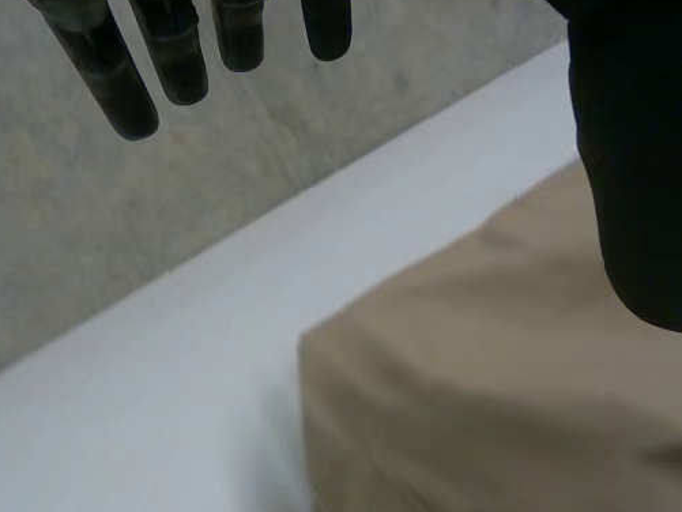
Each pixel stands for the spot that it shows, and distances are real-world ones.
### Kindly provide the distance between point 381,493 and point 196,209. A rough figure will do.
22 inches

### Which of the two, point 266,466 or point 381,493, is further from the camera?
Point 266,466

### Estimate the extra distance from the camera to point 285,164 compared with point 144,439. A rough figure will do.
15 inches

### Does point 225,312 appear deeper in the image than point 0,338?
No

